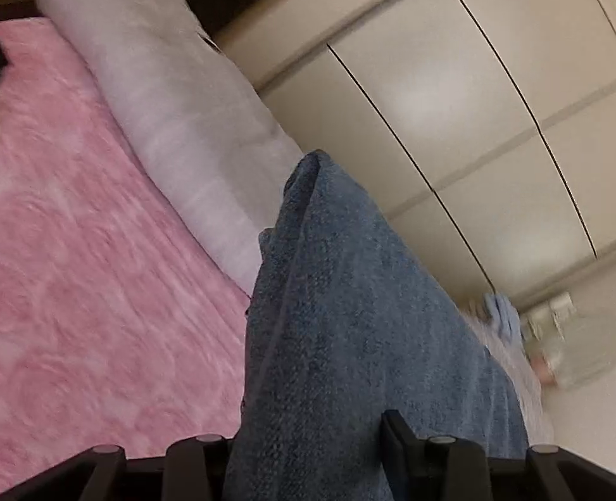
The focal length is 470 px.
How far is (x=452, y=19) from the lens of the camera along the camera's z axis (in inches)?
73.63

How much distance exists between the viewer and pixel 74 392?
51.4cm

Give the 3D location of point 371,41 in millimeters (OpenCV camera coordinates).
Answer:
(274, -955, 1990)

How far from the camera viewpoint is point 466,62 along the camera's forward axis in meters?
1.949

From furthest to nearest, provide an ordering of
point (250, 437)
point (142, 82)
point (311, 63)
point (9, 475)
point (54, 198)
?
point (311, 63), point (142, 82), point (54, 198), point (9, 475), point (250, 437)

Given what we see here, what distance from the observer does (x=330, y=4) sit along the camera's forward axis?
6.387ft

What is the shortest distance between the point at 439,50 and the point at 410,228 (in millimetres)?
910

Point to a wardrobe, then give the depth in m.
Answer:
(496, 109), 2.025 m

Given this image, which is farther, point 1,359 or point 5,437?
point 1,359

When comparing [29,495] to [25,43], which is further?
[25,43]

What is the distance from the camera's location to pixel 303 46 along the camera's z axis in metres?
2.059

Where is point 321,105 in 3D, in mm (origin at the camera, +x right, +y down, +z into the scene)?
(58, -690, 2176)

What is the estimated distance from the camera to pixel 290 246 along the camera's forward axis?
0.450 feet

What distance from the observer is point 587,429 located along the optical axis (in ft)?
5.229

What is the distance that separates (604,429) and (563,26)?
1780 mm

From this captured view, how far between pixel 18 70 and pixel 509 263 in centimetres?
234.7

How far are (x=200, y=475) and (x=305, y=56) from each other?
2.218 metres

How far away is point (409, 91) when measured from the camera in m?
2.066
